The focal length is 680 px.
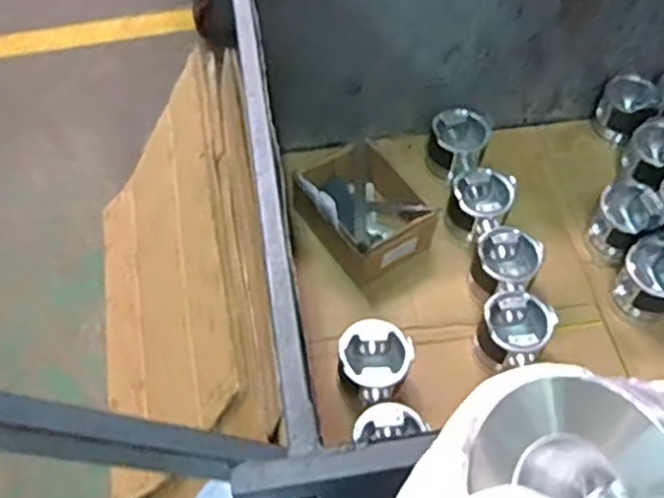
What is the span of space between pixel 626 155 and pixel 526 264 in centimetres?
30.2

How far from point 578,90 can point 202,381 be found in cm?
83.7

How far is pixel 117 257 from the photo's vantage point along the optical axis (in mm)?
1335

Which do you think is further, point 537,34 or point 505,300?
point 537,34

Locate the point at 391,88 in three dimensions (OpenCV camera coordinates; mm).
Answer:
(102, -275, 1170)

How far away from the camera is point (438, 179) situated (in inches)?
48.18

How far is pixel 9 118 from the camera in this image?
4.923 feet

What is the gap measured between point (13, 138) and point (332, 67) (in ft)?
2.57

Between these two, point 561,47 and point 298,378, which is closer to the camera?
point 298,378

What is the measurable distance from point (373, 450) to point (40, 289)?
3.359 ft

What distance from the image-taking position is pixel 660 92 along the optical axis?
1.22 meters

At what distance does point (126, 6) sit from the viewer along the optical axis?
1912 millimetres

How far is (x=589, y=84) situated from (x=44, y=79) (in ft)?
3.87

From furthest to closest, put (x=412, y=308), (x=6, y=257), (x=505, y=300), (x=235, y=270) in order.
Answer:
(x=6, y=257) > (x=412, y=308) > (x=505, y=300) > (x=235, y=270)

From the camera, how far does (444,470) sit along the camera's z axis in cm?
30.5

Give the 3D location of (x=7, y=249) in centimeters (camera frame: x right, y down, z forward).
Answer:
(-64.2, 0.1, 135.4)

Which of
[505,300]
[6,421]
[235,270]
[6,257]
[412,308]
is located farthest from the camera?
[6,257]

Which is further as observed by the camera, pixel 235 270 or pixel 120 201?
pixel 120 201

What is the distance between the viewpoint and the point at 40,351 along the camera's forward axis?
4.173 ft

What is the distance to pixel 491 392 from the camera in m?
0.31

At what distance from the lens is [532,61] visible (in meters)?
1.17

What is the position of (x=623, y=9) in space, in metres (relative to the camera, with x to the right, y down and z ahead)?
(0.469, -0.386, 1.103)

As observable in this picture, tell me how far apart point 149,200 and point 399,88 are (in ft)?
1.62
